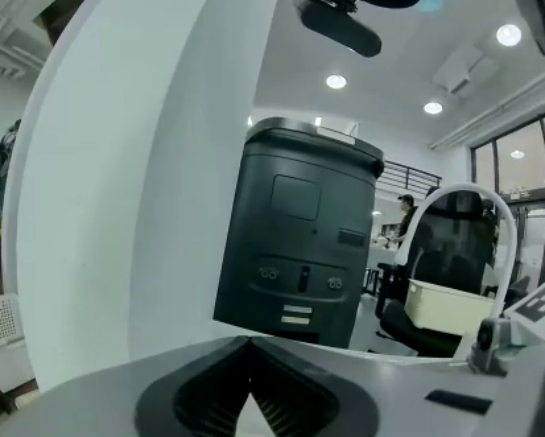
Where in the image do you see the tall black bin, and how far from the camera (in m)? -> (306, 239), 0.617 m
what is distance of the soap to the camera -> No soap in view, so I can't say.
